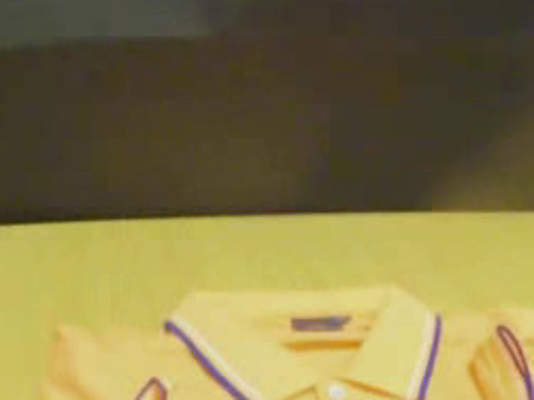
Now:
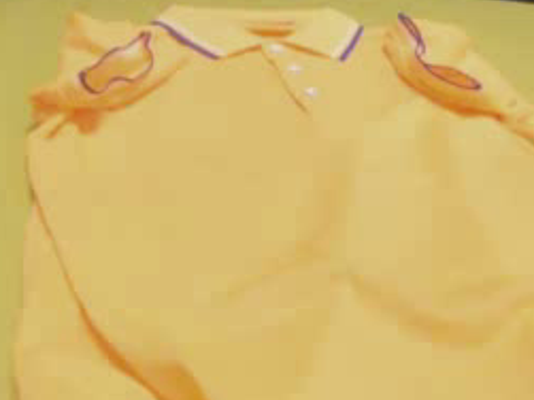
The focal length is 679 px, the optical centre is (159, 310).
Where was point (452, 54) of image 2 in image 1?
out of view
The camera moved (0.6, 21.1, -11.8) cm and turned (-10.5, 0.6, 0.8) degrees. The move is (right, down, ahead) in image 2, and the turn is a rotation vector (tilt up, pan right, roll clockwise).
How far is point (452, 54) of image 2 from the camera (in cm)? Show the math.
Same point in image 1: out of view, so can't triangulate
Depth ≈ 47.1 cm
